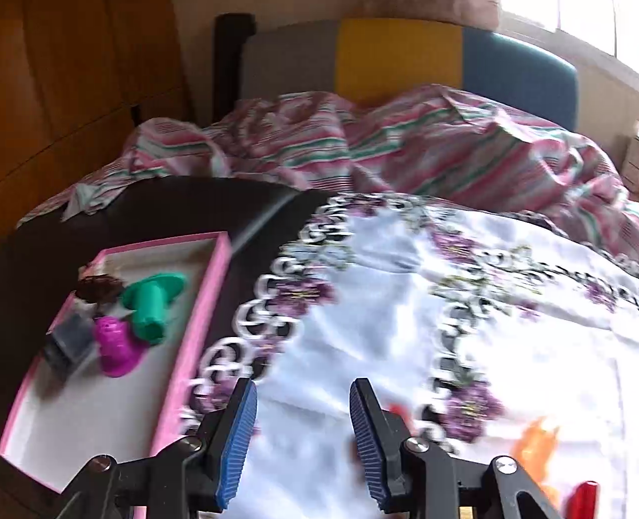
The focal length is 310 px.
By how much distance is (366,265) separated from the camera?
1.105ft

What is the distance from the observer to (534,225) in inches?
15.04

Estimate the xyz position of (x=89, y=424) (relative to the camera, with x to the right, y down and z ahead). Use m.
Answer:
(-0.204, 0.138, 0.184)

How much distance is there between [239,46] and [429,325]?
1.219 metres

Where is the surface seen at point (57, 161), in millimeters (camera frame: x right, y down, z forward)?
(-959, -419, 792)

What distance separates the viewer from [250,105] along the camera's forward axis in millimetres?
957

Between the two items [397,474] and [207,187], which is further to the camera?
[207,187]

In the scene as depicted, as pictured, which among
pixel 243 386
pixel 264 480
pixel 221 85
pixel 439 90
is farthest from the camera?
pixel 221 85

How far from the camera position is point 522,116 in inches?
24.86

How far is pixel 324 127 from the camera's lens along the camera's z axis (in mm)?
663

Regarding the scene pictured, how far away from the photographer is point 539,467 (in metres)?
0.140

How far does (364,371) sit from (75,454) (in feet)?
0.883

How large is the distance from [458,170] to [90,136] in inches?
49.98

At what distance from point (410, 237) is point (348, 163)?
0.308 meters

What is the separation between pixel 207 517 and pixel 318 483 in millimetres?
81

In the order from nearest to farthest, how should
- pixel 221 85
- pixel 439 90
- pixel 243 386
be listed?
pixel 243 386, pixel 439 90, pixel 221 85

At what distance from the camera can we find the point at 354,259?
34.6cm

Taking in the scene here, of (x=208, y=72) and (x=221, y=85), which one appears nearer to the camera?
(x=221, y=85)

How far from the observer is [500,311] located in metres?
0.282

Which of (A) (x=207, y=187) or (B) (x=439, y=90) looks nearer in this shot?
(A) (x=207, y=187)

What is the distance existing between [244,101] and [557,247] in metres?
1.049

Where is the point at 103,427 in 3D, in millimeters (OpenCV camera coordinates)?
(-186, 137, 184)

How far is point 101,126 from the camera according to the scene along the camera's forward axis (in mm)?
941
